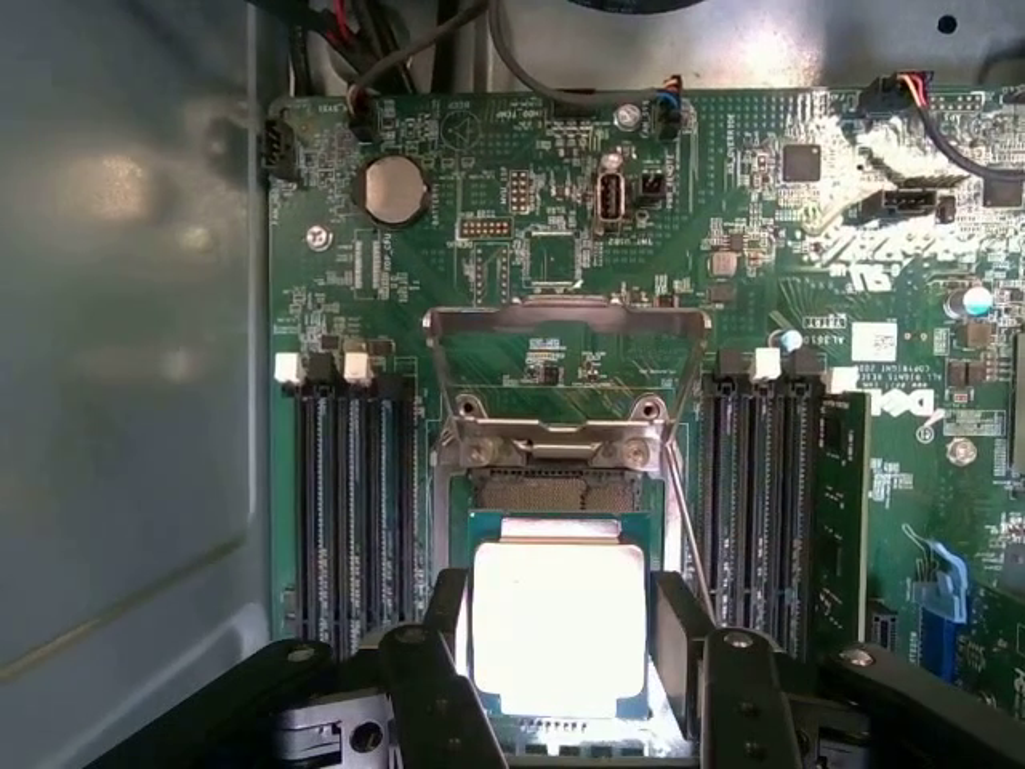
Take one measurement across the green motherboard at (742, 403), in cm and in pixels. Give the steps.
Physical span ≈ 22.6 cm
Edges: (273, 403), (1014, 403)
Span in the image = 1014 - 273 = 741 px
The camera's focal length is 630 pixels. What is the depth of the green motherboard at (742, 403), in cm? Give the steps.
Distance = focal length × physical span / span in the image = 630 × 22.6 / 741 = 19.2 cm
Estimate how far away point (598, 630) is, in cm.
13.9
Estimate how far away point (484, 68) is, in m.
0.21
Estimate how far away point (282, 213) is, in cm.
19.8
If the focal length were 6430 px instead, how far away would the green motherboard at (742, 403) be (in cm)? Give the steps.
Distance = focal length × physical span / span in the image = 6430 × 22.6 / 741 = 196.1 cm
